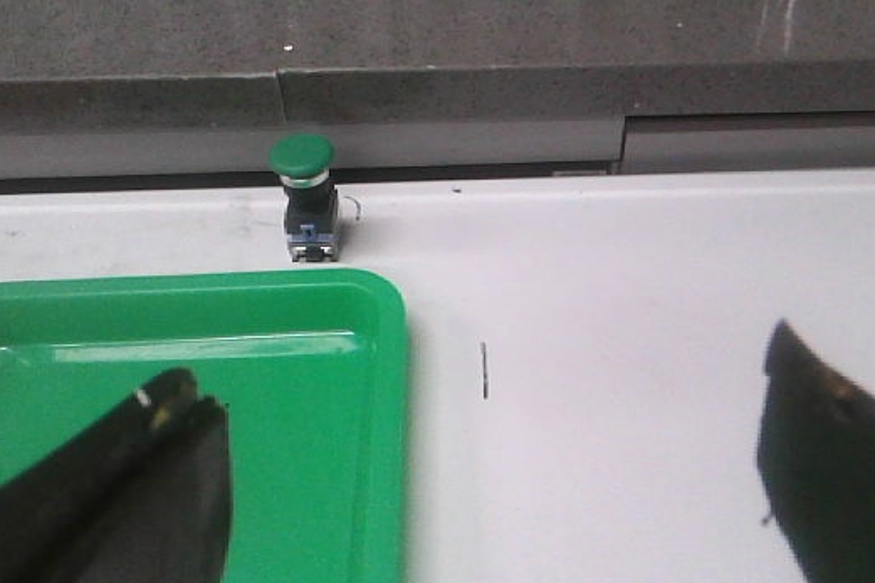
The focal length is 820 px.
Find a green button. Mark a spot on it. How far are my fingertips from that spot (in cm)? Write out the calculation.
Where the fingertips would meet: at (491, 422), depth ≈ 11.7 cm
Green button: at (301, 155), depth ≈ 48.3 cm
Ahead = object depth − fingertip depth = 48.3 − 11.7 = 36.6 cm
Right of the fingertips ≈ -10.1 cm
Down from the fingertips ≈ -5.5 cm
Total distance = √(ahead² + right² + down²) = √(36.6² + (-10.1)² + (-5.5)²) = 38.4 cm
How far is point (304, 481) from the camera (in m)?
0.40
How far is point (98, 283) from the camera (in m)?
0.46
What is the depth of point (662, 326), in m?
0.47
